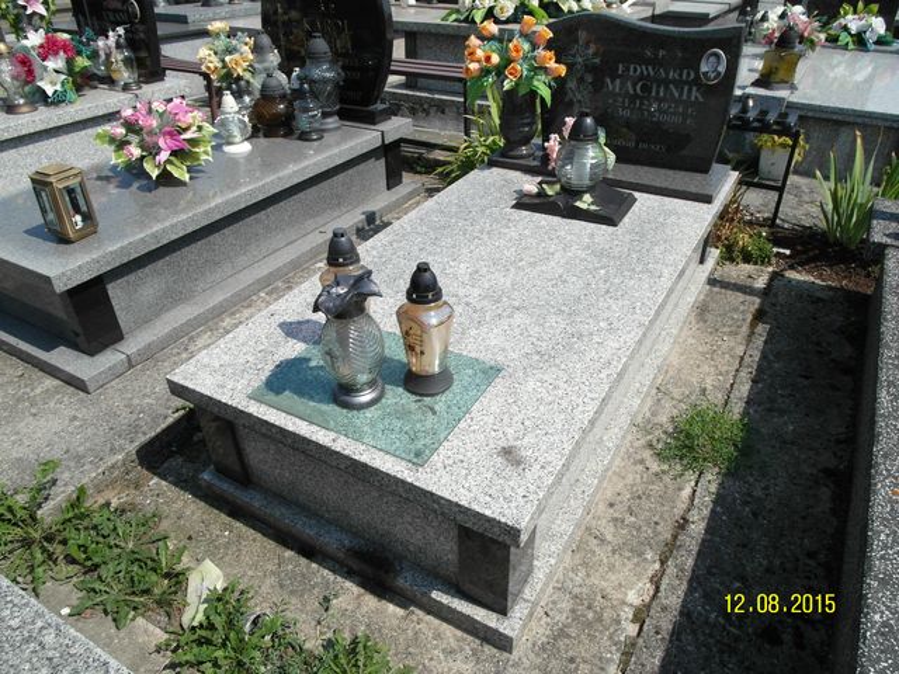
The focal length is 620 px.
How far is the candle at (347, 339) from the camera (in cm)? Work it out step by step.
Edges: (341, 274), (368, 407)
True span ≈ 30.3 cm
Apparent span = √((368 − 341)² + (407 − 274)²) = 136 px
Depth = focal length × true span / apparent span = 620 × 30.3 / 136 = 138.1 cm
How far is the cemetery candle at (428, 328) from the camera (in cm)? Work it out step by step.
Edges: (425, 261), (425, 396)
True span ≈ 31.0 cm
Apparent span = 396 − 261 = 135 px
Depth = focal length × true span / apparent span = 620 × 31.0 / 135 = 142.4 cm
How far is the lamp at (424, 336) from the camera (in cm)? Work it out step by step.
Edges: (424, 261), (424, 396)
True span ≈ 31.1 cm
Apparent span = 396 − 261 = 135 px
Depth = focal length × true span / apparent span = 620 × 31.1 / 135 = 142.8 cm
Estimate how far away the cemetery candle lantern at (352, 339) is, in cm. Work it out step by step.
Edges: (345, 273), (352, 409)
True span ≈ 30.5 cm
Apparent span = √((352 − 345)² + (409 − 273)²) = 136 px
Depth = focal length × true span / apparent span = 620 × 30.5 / 136 = 139.0 cm
